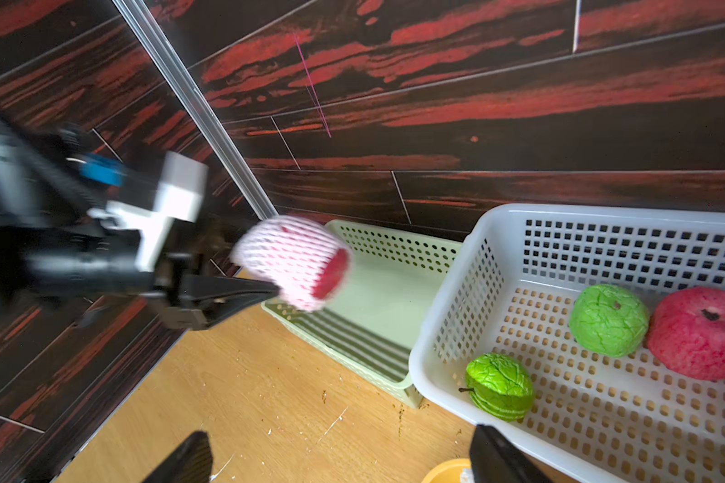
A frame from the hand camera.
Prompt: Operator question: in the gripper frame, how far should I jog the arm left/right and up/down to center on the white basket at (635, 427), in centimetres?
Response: Right 28.4 cm, down 16.7 cm.

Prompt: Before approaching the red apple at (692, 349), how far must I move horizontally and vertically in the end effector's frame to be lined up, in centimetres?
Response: Right 31.4 cm, down 9.1 cm.

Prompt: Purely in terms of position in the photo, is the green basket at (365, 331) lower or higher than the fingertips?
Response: Higher.

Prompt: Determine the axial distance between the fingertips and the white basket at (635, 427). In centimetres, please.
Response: 13.7 cm.

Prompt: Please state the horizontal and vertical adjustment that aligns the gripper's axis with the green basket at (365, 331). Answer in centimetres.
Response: Right 4.5 cm, down 21.4 cm.

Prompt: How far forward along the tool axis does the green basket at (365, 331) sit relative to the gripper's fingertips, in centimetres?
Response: 33.9 cm.

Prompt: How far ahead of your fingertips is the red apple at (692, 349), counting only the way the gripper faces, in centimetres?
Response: 15.2 cm.

